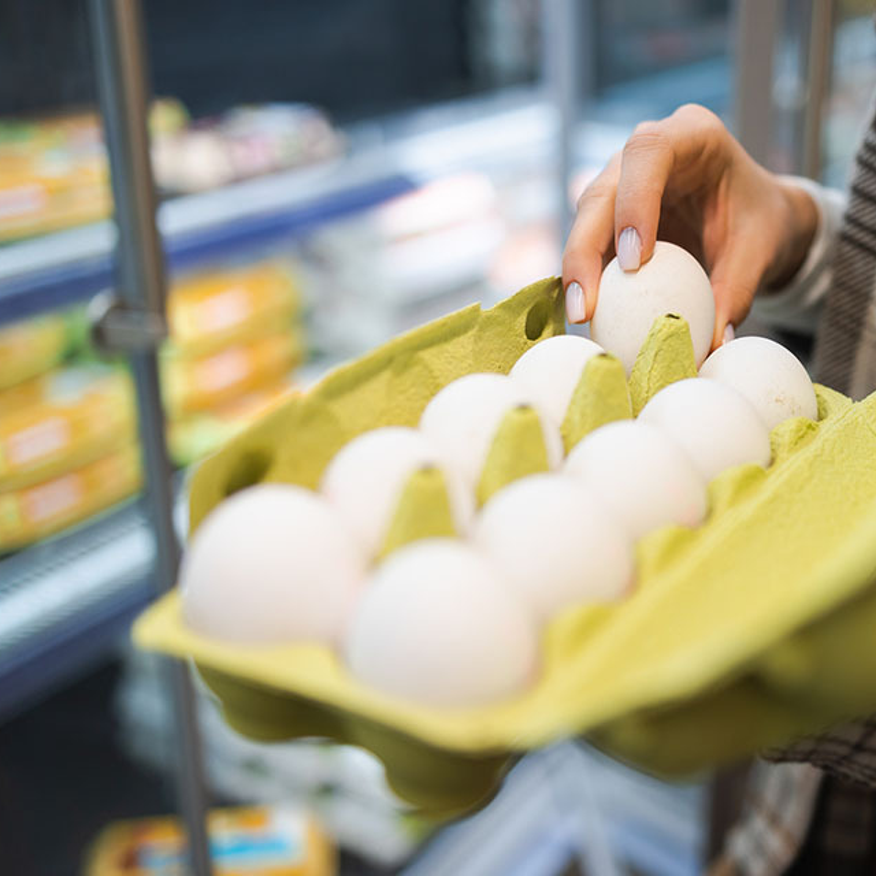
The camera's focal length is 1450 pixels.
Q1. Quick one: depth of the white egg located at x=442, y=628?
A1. That's 14.0 inches.

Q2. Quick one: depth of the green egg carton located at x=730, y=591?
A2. That's 15.5 inches.

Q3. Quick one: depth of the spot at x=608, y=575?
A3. That's 15.2 inches.

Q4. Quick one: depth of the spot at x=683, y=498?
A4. That's 16.3 inches.

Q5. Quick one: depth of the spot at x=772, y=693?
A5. That's 14.3 inches.

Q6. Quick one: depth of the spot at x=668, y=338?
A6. That's 18.4 inches.

